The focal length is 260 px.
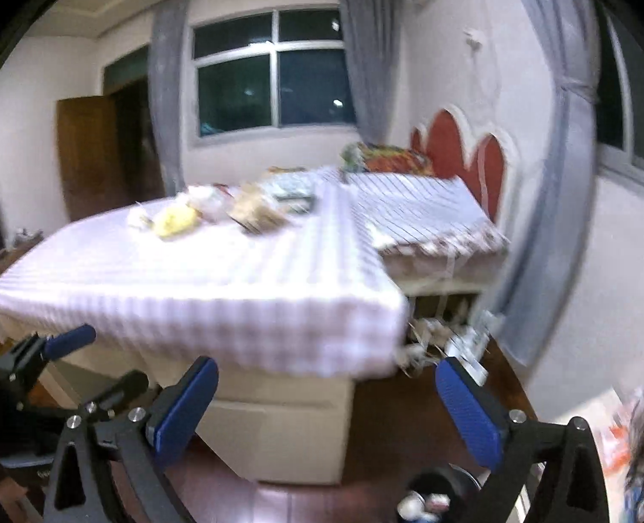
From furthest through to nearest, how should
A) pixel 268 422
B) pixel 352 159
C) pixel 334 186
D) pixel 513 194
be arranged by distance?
pixel 352 159, pixel 513 194, pixel 334 186, pixel 268 422

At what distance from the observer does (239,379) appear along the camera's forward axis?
0.289 m

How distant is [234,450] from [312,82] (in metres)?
2.695

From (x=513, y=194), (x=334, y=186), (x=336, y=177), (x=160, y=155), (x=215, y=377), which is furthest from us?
(x=160, y=155)

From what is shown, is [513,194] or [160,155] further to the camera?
[160,155]

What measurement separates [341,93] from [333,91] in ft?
0.274

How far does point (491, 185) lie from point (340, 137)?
1.661 metres

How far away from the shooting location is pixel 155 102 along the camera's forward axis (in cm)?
181.2

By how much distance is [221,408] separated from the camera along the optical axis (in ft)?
1.079

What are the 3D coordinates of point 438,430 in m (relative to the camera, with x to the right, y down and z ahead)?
(0.426, 0.607, 0.741)

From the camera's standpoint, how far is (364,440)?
74.4cm

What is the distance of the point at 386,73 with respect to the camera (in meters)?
1.903

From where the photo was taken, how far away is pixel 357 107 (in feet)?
6.749

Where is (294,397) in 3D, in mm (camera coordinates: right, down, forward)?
(-36, 175, 307)

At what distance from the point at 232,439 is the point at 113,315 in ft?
1.062

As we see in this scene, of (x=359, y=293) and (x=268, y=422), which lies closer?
(x=359, y=293)

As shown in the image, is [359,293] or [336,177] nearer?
[359,293]

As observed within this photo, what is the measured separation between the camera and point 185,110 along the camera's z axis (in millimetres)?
2072

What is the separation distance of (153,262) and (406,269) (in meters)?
0.888

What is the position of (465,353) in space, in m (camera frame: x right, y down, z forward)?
(0.653, 0.406, 1.012)

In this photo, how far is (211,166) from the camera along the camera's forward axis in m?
2.307

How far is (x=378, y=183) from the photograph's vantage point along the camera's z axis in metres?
1.577

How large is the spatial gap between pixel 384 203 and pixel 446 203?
344 mm
